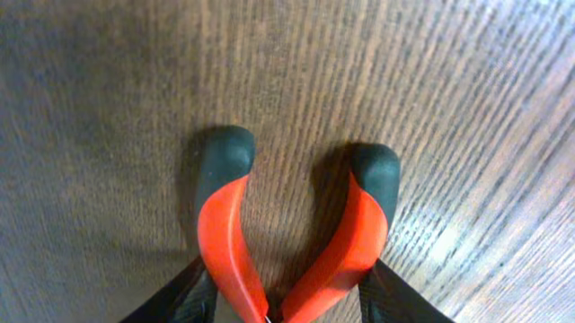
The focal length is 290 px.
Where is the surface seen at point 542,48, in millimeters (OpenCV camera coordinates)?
(57, -25, 64)

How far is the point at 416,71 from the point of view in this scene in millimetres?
66

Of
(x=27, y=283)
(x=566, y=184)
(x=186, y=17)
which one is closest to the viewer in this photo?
(x=186, y=17)

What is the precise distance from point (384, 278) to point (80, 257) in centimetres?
9.6

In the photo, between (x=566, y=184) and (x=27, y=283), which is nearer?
(x=566, y=184)

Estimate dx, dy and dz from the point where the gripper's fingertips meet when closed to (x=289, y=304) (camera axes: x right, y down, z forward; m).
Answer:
(0.002, 0.015, 0.006)

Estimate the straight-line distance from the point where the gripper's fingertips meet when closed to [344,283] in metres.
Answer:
0.02

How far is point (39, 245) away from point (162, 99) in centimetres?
7.0

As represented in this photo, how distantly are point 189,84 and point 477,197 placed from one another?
3.36 inches

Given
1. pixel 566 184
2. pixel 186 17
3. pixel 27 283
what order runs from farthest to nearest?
pixel 27 283 → pixel 566 184 → pixel 186 17

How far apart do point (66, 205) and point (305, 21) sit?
85 mm

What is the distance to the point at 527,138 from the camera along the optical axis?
7.5 centimetres

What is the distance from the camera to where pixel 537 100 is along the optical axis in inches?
2.75

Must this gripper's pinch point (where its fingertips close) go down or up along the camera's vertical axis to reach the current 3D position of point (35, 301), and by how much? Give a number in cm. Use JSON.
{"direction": "down", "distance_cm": 1.8}

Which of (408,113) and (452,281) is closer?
(408,113)

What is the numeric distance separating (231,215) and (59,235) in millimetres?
60

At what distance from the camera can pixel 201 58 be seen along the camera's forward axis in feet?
0.21

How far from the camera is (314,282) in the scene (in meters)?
0.09

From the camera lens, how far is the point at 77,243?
0.305 ft

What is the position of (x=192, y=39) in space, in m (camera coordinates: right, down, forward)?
(-0.020, -0.026, 0.063)

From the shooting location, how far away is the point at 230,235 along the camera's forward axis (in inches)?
3.05

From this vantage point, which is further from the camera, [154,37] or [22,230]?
[22,230]

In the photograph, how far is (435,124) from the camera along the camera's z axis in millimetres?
73

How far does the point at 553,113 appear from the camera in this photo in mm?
71

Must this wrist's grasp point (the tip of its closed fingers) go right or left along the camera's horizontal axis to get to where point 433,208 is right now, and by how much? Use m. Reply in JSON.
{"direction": "right", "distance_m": 0.044}

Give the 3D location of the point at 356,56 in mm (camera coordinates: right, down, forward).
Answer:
(16, -23, 65)

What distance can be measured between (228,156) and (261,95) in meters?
0.02
